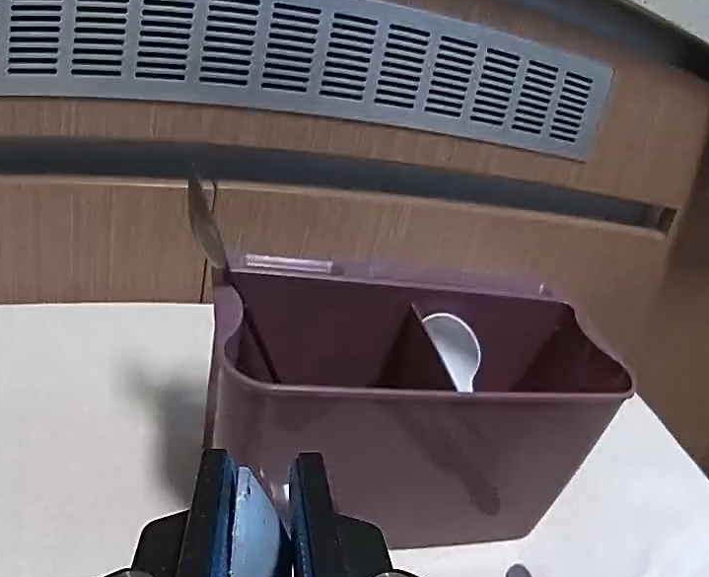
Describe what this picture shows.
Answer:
A dark gripper reaches towards a maroon utensil caddy with a white spoon in it, standing on a white surface in front of wooden panels and a grey slotted vent.
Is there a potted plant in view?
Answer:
No, there is no potted plant in view.
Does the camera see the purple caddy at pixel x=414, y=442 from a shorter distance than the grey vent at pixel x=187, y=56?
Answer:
Yep
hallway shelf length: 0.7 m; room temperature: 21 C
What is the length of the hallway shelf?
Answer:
The hallway shelf is 0.7 m long.
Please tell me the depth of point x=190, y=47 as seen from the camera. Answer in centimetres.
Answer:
32.2 cm
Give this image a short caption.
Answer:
A robot gripper in front of a utensil holder on a white counter.
